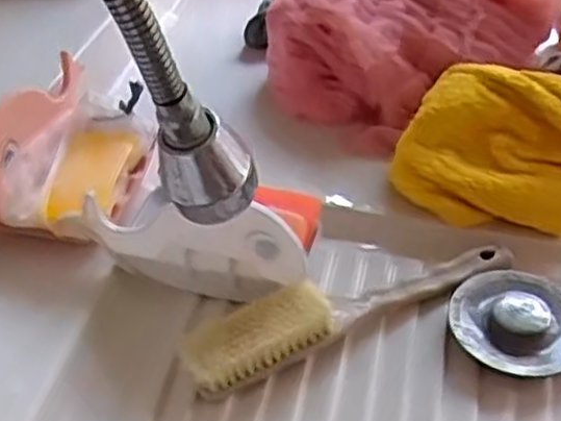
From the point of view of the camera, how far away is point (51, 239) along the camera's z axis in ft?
1.637

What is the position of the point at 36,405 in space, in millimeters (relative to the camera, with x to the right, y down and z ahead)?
(-136, 109, 425)

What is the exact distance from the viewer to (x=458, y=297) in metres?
0.483

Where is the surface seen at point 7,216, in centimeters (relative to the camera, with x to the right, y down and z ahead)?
(-17.9, 0.4, 50.3)

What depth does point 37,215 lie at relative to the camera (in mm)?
500

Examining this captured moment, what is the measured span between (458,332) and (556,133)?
0.537 ft

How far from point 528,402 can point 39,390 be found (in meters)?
0.282

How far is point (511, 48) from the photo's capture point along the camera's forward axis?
0.636 m

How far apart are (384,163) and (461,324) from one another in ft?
0.640

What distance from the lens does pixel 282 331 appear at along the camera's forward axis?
1.463ft

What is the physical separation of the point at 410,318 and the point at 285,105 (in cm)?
23.9

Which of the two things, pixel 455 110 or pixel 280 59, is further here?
pixel 280 59

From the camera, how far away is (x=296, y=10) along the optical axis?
2.082 feet

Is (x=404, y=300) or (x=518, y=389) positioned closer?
(x=518, y=389)

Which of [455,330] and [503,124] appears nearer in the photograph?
[455,330]

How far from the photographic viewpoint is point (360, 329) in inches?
18.72

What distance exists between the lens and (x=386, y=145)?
610mm

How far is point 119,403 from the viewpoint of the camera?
44.8cm

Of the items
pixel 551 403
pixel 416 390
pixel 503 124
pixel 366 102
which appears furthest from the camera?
pixel 366 102

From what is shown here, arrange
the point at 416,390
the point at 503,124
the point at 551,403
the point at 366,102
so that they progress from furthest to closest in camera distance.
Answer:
1. the point at 366,102
2. the point at 503,124
3. the point at 416,390
4. the point at 551,403

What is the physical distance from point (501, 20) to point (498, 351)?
30.2cm

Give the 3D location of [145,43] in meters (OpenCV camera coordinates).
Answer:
(-0.048, -0.059, 0.276)

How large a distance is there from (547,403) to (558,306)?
0.067 metres
